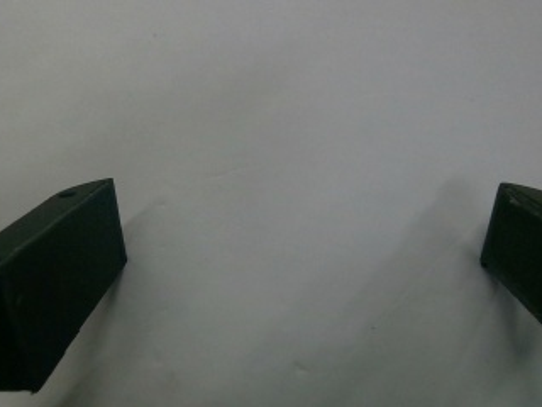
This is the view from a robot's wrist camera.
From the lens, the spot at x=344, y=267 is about 9.6 cm away.
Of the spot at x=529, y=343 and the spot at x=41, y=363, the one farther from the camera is the spot at x=529, y=343.
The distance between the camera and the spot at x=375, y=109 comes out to 11.7 cm.
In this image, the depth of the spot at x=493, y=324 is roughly 9.0 cm.
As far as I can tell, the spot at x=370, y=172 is 10.7 cm from the camera.
